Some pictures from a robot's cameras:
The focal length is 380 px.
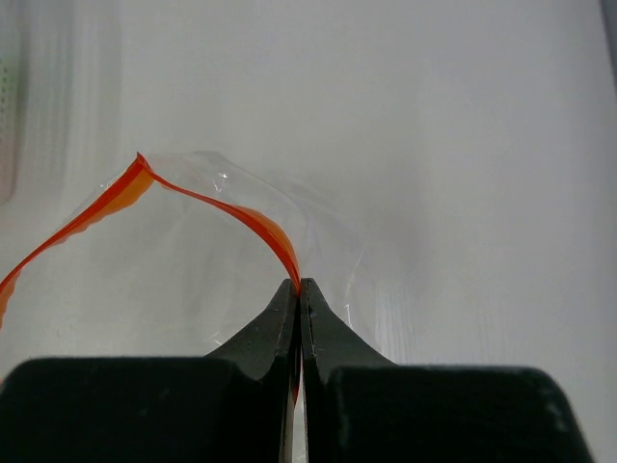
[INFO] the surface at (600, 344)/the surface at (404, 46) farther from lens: The surface at (404, 46)
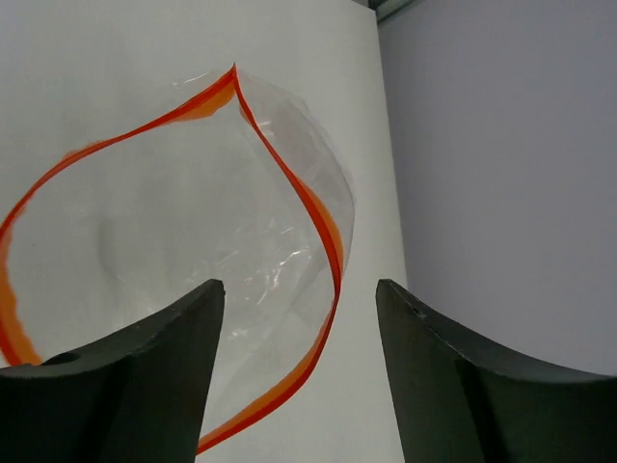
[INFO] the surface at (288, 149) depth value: 35 cm
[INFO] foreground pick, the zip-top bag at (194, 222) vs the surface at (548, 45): The zip-top bag at (194, 222)
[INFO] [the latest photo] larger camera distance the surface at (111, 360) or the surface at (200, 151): The surface at (200, 151)
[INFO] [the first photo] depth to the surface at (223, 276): 36 cm
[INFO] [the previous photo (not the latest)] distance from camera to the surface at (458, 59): 41 cm
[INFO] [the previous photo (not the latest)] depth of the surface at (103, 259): 36 cm
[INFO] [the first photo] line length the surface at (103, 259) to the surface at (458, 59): 42 cm
